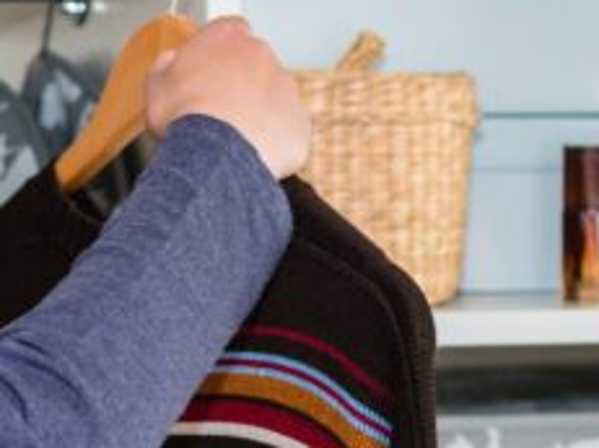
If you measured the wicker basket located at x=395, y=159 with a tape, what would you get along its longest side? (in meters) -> 0.17 metres
